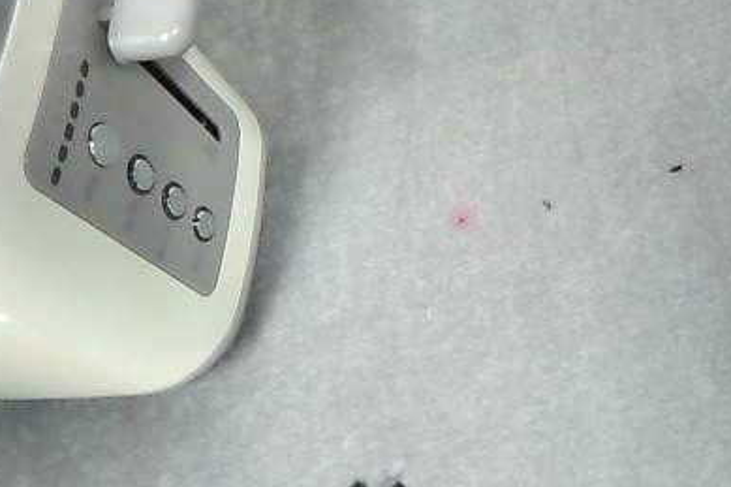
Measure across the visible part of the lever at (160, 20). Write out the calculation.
Actual span: about 2.8 cm
Edge pixels: (109, 20), (194, 20)
Span in pixels = 194 - 109 = 85 px
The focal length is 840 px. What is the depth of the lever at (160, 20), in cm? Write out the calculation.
Distance = focal length * actual span / span in pixels = 840 * 2.8 / 85 = 27.7 cm
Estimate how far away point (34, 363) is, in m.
0.320
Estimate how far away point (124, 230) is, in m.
0.287
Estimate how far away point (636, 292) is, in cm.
33.1
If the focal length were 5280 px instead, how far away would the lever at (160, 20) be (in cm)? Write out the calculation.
Distance = focal length * actual span / span in pixels = 5280 * 2.8 / 85 = 173.9 cm
